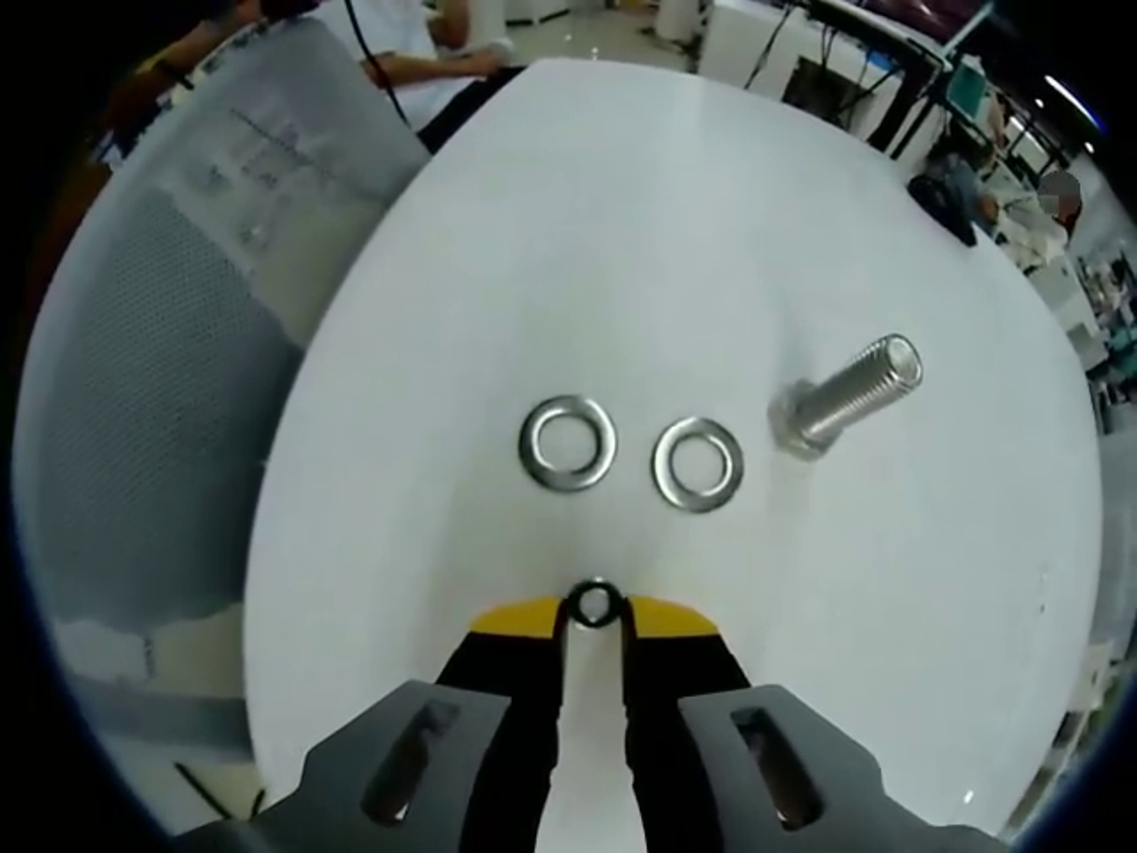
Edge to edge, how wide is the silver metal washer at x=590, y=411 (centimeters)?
roughly 3.5cm
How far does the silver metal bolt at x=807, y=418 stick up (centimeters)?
roughly 6.6cm
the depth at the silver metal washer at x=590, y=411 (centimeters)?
roughly 14.0cm
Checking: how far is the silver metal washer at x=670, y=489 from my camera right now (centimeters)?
roughly 13.2cm
